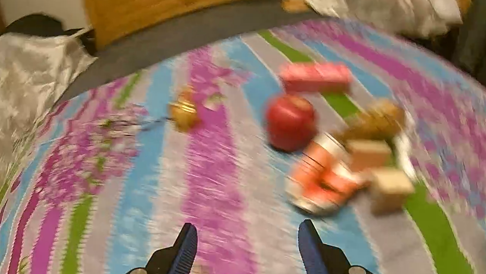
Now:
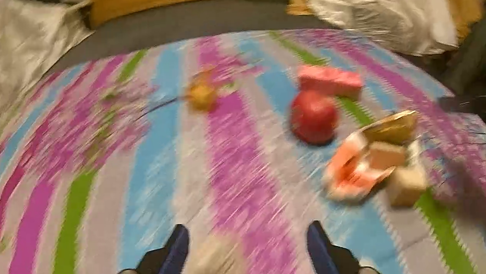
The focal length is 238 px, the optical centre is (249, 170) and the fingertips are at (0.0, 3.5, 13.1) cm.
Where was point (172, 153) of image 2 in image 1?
[157, 174]
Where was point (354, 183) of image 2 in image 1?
[329, 190]
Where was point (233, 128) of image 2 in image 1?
[213, 143]
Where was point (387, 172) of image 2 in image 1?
[367, 174]
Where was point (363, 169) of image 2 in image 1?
[340, 174]
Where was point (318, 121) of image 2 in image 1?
[292, 127]
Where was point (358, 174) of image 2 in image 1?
[334, 180]
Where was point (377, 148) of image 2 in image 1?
[356, 148]
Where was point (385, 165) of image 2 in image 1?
[365, 167]
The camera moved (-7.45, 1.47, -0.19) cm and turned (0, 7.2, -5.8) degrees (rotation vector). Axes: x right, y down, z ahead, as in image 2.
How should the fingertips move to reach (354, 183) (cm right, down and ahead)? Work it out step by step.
Match in image 1: (329, 190)
Lens distortion: too large to triangulate
Depth by eye ≈ 26.0 cm
Right of the camera ≈ 12.4 cm
Down from the camera ≈ 1.5 cm
From the fingertips = (right, down, depth) − fingertips = (12.4, 1.5, 26.0) − (0.0, 3.5, 13.1) = (12.4, -2.0, 12.9) cm
Is that point where the fingertips would close? no
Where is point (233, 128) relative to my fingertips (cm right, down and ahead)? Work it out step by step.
Match in image 1: (213, 143)
Lens distortion: small
Without the rotation = (213, 143) rotated by (0, -7.2, 5.8) degrees = (185, 137)
Disparity in x = 185 − 233 = -48 px
Pixels from centre = 185 − 249 = -64 px
Depth = (focal length × move right − pixels from centre × move ahead) / disparity = (238 × (-7.45) − (-64) × (-0.19)) / (-48) = (-1773.1 − 12.16) / (-48) = -1785.26 / (-48) = 37.2 cm
Right of the camera = (x − centre x) × depth / focal length = (233 − 249) × 37.2 / 238 = -2.5 cm
Down from the camera = (y − centre y) × depth / focal length = (128 − 170) × 37.2 / 238 = -6.6 cm
From the fingertips = (right, down, depth) − fingertips = (-2.5, -6.6, 37.2) − (0.0, 3.5, 13.1) = (-2.5, -10.1, 24.1) cm
Is that point where the fingertips would close? no
